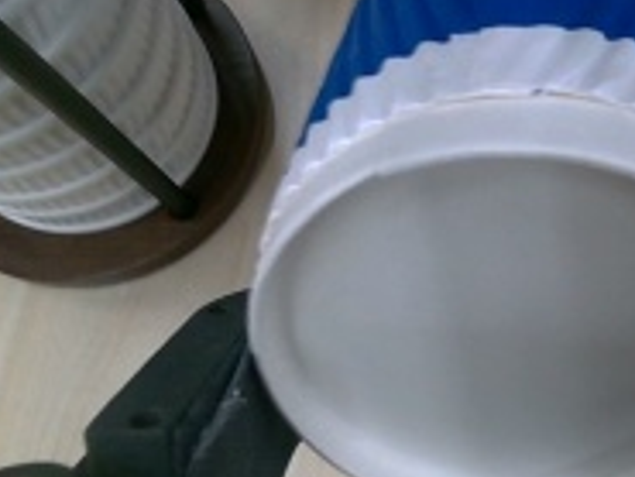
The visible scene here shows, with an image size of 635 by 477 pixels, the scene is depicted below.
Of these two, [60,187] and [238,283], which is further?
[238,283]

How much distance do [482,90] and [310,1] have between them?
0.664 ft

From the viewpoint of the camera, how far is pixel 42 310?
0.770ft

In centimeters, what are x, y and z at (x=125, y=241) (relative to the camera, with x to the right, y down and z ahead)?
(-5.3, 0.1, 22.6)

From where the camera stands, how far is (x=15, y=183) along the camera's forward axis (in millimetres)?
190

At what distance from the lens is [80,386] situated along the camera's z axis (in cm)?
22.7

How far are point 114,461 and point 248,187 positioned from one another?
0.569 ft

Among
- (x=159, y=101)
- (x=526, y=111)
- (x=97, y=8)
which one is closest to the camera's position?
(x=526, y=111)

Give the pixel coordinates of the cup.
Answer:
(530, 338)

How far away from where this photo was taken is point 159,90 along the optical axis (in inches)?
7.59

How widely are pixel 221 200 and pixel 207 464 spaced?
0.159 metres

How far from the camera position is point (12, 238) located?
231 mm

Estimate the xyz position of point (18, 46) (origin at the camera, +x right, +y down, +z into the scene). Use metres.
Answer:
(-0.048, -0.032, 0.136)

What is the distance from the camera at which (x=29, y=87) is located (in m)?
0.144

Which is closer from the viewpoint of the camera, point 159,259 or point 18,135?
point 18,135

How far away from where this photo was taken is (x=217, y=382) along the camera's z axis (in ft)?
0.254

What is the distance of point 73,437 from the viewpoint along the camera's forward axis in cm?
22.3
